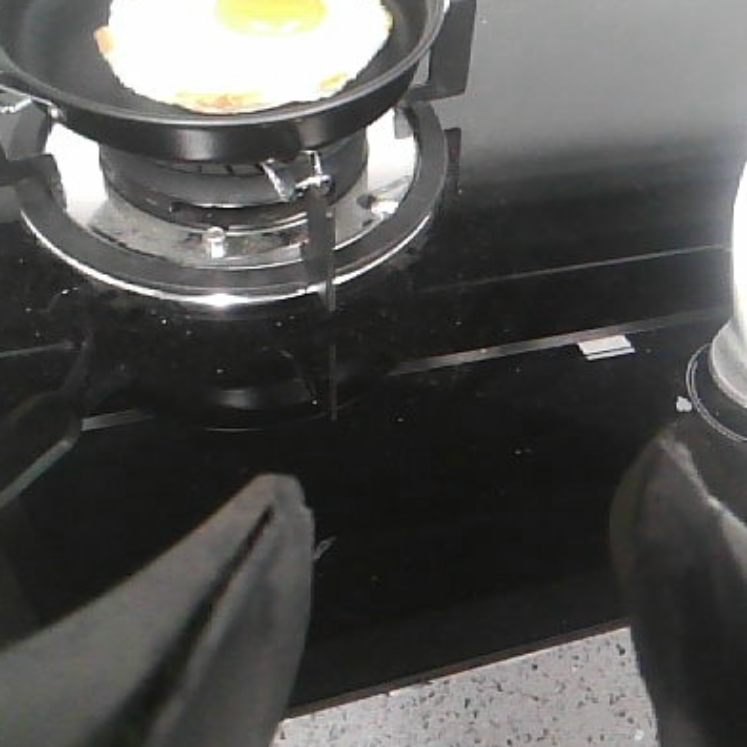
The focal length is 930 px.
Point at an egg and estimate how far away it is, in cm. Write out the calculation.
Location: (214, 40)
Opposite edges: (96, 40), (385, 40)
Size in pixels = 385 - 96 = 289 px
Physical size: about 10.3 cm
Depth = focal length * physical size / size in pixels = 930 * 10.3 / 289 = 33.1 cm
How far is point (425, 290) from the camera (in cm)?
36.7
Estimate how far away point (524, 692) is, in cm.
27.1
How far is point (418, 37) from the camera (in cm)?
34.7
